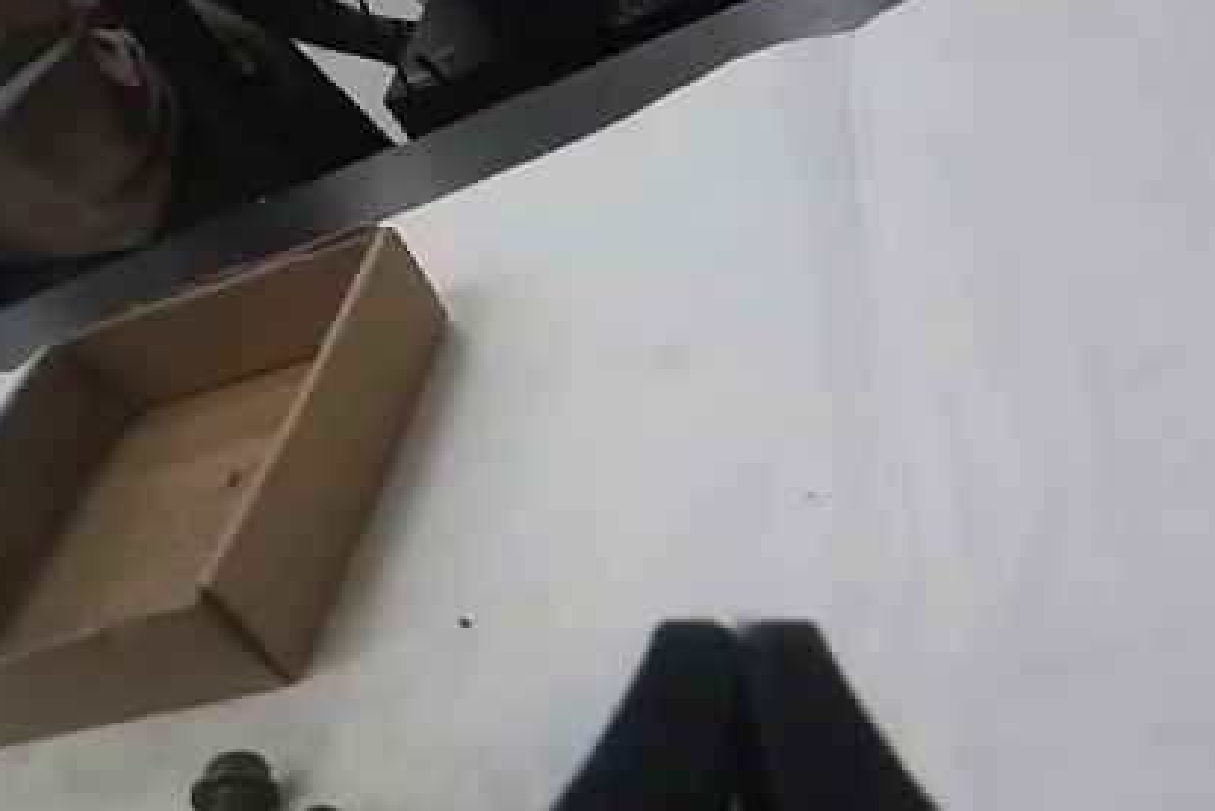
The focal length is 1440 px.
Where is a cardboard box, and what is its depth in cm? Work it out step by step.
Location: (137, 541)
Edges: (10, 741), (360, 233)
Apparent span = sqrt((360 - 10)^2 + (741 - 233)^2) = 617 px
True span ≈ 18.2 cm
Distance = focal length * true span / apparent span = 1440 * 18.2 / 617 = 42.5 cm
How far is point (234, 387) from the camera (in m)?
0.521
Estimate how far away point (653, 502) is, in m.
0.377
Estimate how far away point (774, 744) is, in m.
0.095
